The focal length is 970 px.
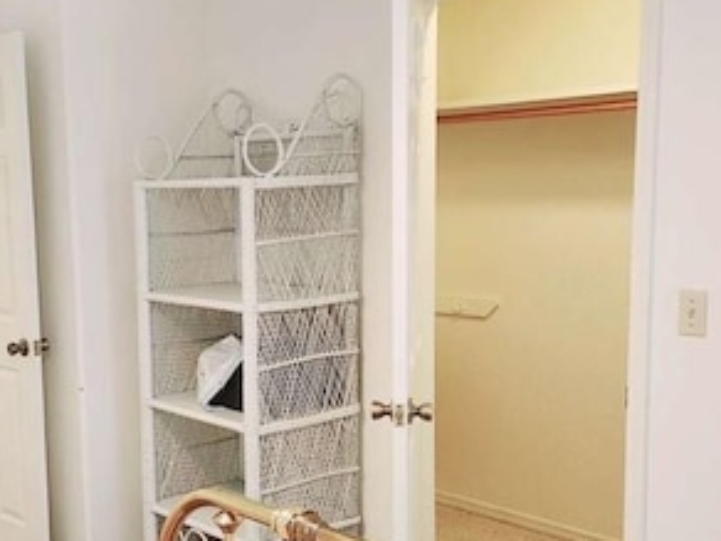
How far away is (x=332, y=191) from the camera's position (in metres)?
3.03

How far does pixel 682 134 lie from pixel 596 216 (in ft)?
4.85

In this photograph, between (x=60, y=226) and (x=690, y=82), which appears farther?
(x=60, y=226)

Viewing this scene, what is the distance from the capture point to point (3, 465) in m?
3.44

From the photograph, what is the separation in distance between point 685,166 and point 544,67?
1536 millimetres

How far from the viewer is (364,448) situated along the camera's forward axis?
3109 mm

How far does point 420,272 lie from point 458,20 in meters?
1.63

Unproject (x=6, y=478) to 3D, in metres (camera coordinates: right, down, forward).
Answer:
(-1.31, 0.76, 3.43)

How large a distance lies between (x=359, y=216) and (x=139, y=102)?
2.97 feet

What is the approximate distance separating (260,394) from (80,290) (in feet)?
2.67

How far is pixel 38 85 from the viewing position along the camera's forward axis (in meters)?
3.27

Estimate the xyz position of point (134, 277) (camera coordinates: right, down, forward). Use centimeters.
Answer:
(-80, 3, 335)

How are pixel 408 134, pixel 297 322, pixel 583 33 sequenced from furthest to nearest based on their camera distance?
pixel 583 33 > pixel 297 322 > pixel 408 134

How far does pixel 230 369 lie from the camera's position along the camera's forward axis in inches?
118

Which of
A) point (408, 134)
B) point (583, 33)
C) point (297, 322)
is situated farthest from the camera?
point (583, 33)

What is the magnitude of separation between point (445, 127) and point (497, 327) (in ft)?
2.79

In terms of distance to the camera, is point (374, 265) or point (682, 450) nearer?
point (682, 450)

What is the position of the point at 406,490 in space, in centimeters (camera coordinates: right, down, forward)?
(10, 50, 223)

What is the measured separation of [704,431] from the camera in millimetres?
2296

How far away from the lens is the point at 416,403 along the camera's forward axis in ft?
7.75

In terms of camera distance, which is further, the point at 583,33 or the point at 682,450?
the point at 583,33

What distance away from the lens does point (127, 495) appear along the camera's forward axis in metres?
3.38

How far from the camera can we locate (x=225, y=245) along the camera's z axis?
3494 millimetres
